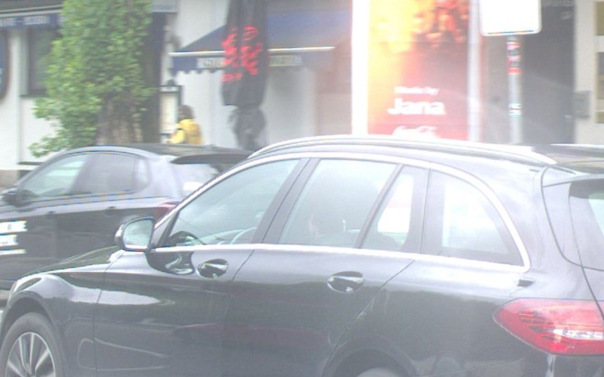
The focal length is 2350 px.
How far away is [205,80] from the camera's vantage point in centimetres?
3742

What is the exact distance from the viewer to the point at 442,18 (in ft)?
78.9

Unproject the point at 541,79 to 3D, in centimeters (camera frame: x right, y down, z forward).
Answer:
(338, -153, 3315)

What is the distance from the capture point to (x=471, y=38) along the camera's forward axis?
79.2 ft

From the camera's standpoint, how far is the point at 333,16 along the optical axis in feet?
113

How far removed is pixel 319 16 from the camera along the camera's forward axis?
1369 inches

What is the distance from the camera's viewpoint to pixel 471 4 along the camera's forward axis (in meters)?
24.1

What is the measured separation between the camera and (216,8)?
37302mm

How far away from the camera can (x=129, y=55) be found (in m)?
28.8

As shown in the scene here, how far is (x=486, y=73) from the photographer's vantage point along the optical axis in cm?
2426

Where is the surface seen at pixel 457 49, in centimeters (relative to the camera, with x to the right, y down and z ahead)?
(159, -141, 2409)

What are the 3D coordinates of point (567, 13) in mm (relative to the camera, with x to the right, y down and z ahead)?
(3838, -2515, 33936)
